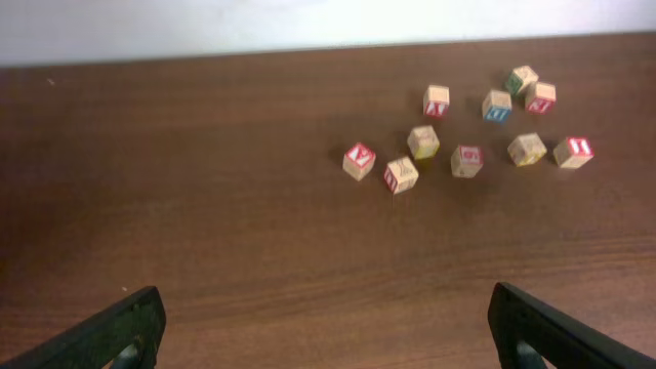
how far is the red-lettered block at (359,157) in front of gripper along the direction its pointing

327 mm

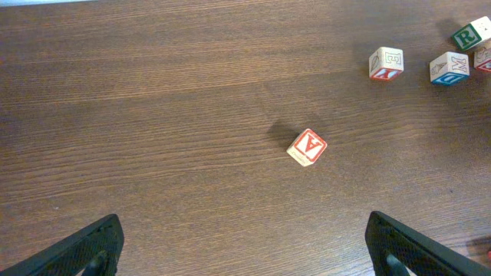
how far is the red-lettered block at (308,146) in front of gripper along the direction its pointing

177 mm

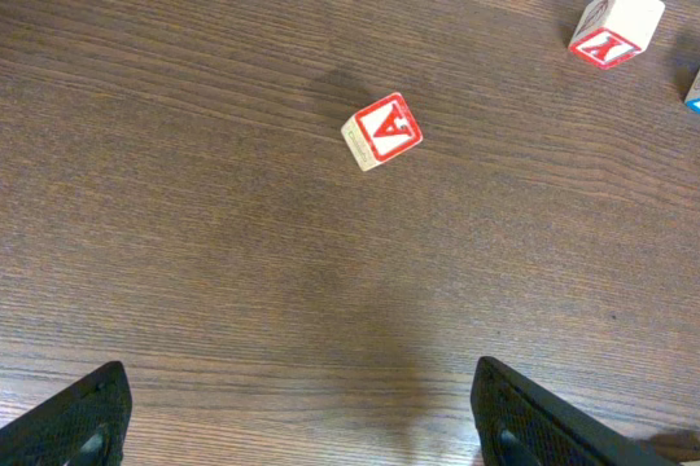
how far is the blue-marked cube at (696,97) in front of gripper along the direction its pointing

216 mm

